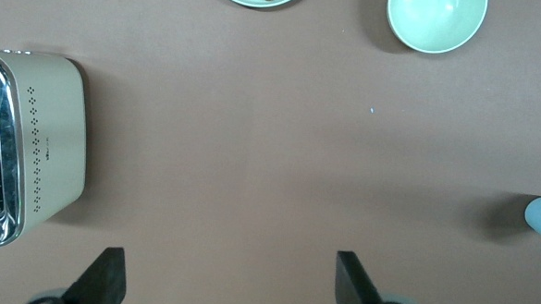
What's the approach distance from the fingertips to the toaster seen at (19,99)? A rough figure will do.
About 11 inches
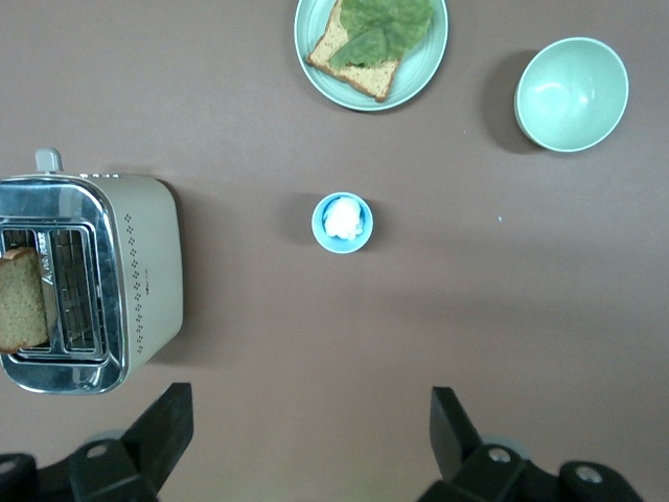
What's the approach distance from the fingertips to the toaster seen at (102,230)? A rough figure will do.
About 11 inches
